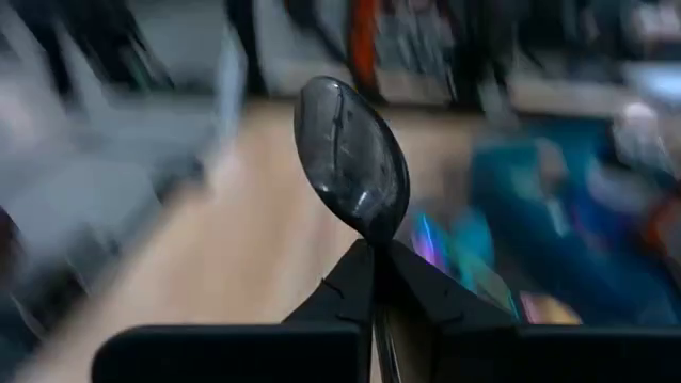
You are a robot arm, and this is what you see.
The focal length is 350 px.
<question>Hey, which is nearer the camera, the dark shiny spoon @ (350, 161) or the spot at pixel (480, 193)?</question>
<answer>The dark shiny spoon @ (350, 161)</answer>
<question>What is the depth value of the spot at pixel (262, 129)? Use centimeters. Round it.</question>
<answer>49 centimeters</answer>
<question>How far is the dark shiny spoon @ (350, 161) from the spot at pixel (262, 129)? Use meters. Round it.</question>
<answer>0.41 meters</answer>
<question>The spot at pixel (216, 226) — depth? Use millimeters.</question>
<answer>335 millimeters</answer>
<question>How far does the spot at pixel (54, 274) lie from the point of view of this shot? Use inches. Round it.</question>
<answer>10 inches</answer>
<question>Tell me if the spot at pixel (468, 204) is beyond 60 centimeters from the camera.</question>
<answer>No</answer>
